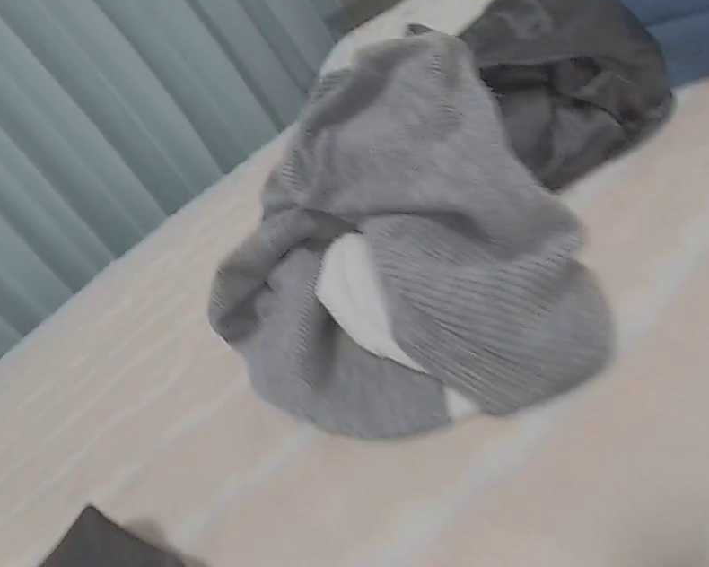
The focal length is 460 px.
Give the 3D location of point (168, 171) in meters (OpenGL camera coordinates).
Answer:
(-0.511, 0.335, -1.260)

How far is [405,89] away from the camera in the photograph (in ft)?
0.705

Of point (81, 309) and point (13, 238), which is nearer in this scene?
point (81, 309)

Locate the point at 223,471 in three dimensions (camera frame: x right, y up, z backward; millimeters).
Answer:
(-60, -89, -203)

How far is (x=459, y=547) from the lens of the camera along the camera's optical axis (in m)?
0.130

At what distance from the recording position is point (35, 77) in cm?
103.2

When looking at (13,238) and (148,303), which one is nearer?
(148,303)

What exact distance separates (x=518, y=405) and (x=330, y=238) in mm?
144

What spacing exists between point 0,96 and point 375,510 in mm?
1393

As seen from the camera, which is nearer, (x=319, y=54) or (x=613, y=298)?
(x=613, y=298)

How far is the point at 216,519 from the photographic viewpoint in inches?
7.00

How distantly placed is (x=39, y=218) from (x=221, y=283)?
3.755ft

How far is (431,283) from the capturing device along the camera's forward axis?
6.67 inches

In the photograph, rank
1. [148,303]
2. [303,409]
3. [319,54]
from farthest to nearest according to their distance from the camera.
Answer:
[319,54]
[148,303]
[303,409]

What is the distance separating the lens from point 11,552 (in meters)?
0.215

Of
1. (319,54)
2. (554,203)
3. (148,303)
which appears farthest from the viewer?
(319,54)

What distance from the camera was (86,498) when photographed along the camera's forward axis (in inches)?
9.14

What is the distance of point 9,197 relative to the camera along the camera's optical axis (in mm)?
1058

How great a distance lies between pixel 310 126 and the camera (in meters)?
0.237

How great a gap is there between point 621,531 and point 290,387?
141 millimetres

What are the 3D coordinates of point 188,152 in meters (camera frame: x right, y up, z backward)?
(-0.453, 0.388, -1.279)

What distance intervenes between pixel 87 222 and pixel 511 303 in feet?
4.271

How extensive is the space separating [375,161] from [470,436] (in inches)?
4.68
